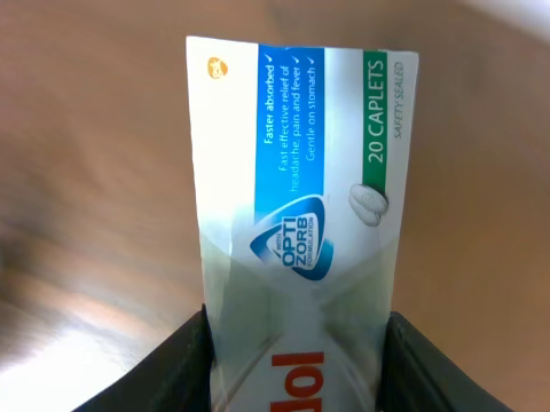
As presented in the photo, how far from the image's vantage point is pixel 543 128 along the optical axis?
12.54 inches

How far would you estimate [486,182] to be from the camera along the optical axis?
1.008ft

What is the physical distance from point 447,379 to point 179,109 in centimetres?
26.5

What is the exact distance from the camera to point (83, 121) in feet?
0.901

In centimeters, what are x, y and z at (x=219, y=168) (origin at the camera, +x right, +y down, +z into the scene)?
(-1.1, -0.8, 7.8)

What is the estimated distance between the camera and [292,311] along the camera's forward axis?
0.081 meters

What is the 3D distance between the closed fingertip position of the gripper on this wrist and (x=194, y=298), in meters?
0.192

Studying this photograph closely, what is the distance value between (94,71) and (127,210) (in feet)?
0.344

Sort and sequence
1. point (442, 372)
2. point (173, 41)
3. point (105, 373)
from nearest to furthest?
point (442, 372) → point (105, 373) → point (173, 41)

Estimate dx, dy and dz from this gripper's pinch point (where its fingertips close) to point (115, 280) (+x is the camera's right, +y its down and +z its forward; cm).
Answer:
(-11.7, 1.8, 17.3)

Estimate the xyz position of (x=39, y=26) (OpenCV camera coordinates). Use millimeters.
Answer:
(-169, -129, 276)

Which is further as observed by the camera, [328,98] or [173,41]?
[173,41]

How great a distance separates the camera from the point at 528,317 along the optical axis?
11.86 inches

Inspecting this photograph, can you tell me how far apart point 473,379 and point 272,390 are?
0.281 meters

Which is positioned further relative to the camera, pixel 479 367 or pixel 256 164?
pixel 479 367

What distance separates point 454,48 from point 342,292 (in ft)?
1.034

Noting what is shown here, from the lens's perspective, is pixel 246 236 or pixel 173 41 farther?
pixel 173 41

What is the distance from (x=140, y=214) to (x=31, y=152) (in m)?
0.085

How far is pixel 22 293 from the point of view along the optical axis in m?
0.261

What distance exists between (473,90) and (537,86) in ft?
0.219

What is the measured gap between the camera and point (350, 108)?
0.254 feet

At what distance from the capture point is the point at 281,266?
0.261 ft

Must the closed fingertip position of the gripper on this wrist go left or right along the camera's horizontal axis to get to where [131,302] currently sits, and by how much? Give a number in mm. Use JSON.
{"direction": "left", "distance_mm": 106}

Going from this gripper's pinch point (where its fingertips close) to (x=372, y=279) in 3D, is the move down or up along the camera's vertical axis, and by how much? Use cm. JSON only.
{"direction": "up", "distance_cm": 1.8}

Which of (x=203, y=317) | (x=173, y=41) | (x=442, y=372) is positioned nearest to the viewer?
(x=442, y=372)

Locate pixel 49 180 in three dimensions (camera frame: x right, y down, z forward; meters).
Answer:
(-0.157, -0.018, 0.269)

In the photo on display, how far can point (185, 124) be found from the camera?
28.3 centimetres
